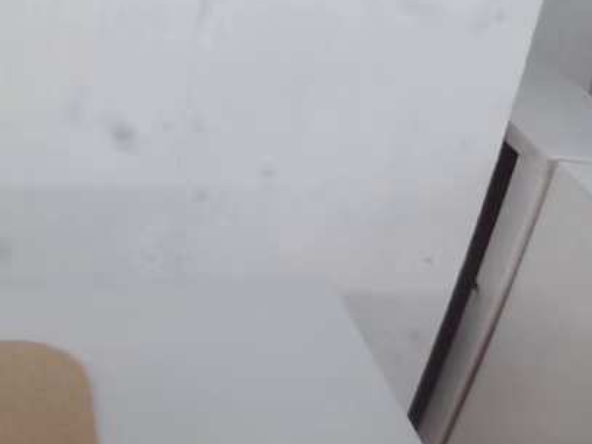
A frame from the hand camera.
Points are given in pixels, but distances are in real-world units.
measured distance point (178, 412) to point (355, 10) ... 39.7 cm
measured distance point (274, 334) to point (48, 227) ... 28.4 cm
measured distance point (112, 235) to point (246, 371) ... 29.6 cm
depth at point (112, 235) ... 72.1 cm
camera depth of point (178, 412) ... 43.1 cm
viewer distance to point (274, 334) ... 51.0 cm
